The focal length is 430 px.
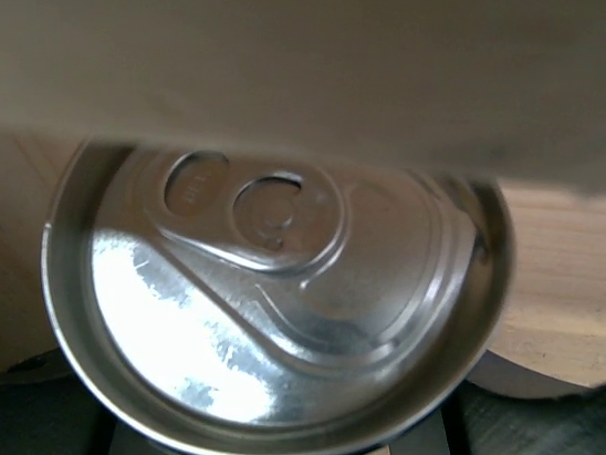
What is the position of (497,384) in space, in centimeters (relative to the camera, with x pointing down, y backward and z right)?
(1.2, -3.2, 1.5)

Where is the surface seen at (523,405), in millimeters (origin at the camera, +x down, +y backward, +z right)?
(13, -31, 16)

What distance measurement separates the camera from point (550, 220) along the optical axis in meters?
0.260

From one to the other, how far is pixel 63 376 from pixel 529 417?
34mm

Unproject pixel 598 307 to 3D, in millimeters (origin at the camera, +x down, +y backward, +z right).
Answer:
(43, -231, 161)

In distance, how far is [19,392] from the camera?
0.104ft

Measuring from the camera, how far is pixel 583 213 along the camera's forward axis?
26.6 centimetres

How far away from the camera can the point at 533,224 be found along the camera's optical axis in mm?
258

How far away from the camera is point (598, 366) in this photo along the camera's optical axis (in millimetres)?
213

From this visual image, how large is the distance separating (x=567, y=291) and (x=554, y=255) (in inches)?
0.91

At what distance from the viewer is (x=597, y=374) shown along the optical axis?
0.691ft

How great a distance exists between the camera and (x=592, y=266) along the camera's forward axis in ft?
0.803

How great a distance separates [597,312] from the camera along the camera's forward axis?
0.752 ft

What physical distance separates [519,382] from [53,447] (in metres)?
0.034

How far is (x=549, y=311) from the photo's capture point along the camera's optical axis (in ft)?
0.747
